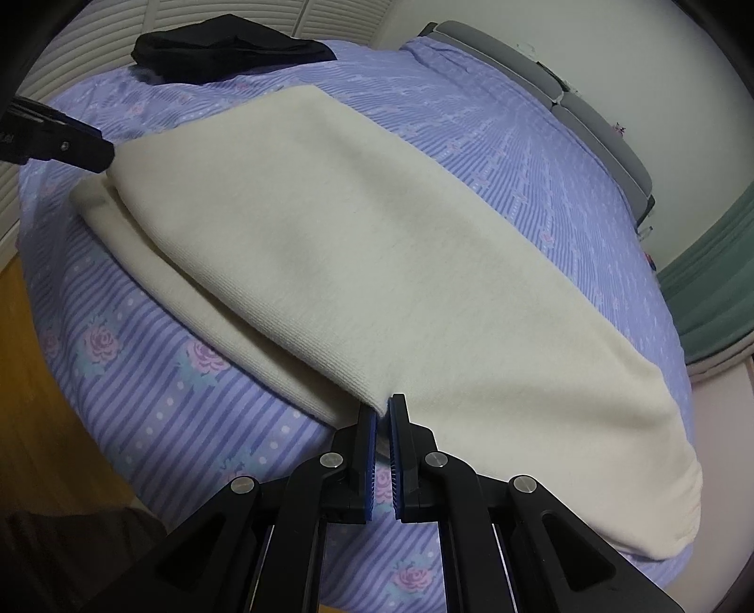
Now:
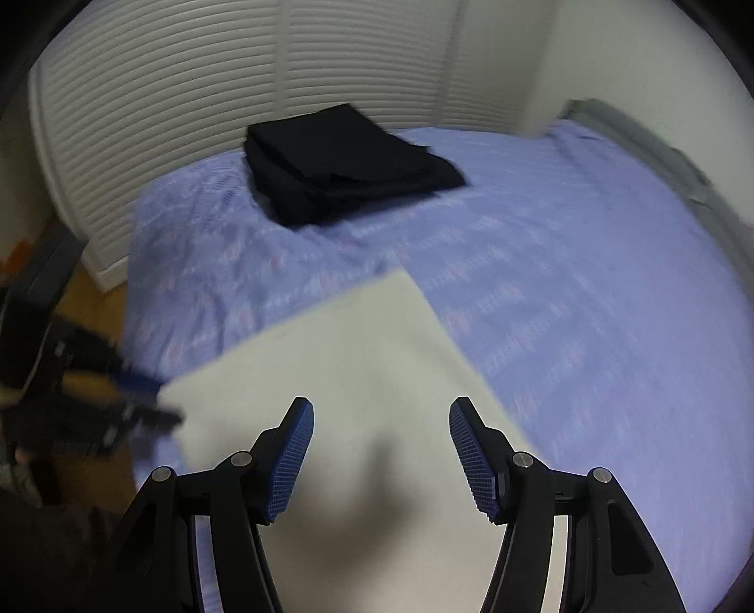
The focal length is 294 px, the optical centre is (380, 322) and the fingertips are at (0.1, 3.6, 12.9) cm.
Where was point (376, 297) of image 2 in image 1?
[286, 98]
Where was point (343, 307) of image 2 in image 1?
[256, 106]
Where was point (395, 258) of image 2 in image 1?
[290, 88]
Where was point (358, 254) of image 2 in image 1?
[256, 89]
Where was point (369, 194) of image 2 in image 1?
[263, 53]
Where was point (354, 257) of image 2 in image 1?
[253, 91]
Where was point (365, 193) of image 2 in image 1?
[260, 52]
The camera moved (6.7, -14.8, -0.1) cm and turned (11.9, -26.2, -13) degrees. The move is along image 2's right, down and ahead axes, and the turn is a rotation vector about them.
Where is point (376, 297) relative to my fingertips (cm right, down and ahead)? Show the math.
Match in image 1: (286, 98)
Lens distortion: too large to triangulate
Estimated depth: about 25.9 cm
Right of the camera = (x - centre x) * depth / focal length = (376 - 380) * 25.9 / 294 = -0.4 cm
Down from the camera = (y - centre y) * depth / focal length = (297 - 322) * 25.9 / 294 = -2.2 cm
Offset = (right, down, depth) - fingertips = (-0.4, -2.2, 25.9) - (0.1, 3.6, 12.9) = (-0.5, -5.8, 13.0) cm
Between the fingers? no
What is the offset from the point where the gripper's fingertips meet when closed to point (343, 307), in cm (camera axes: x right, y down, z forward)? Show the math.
Match in image 1: (256, 106)
Lens distortion: too large to triangulate
Estimated depth: about 25.6 cm
Right of the camera = (x - centre x) * depth / focal length = (343 - 380) * 25.6 / 294 = -3.2 cm
Down from the camera = (y - centre y) * depth / focal length = (307 - 322) * 25.6 / 294 = -1.3 cm
Offset = (right, down, depth) - fingertips = (-3.2, -1.3, 25.6) - (0.1, 3.6, 12.9) = (-3.3, -4.9, 12.7) cm
Between the fingers? no
